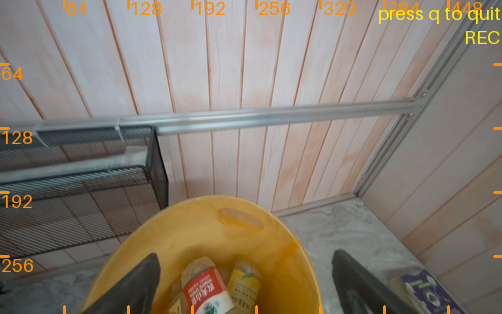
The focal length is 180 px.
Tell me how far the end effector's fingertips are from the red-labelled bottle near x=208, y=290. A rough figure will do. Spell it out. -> twenty centimetres
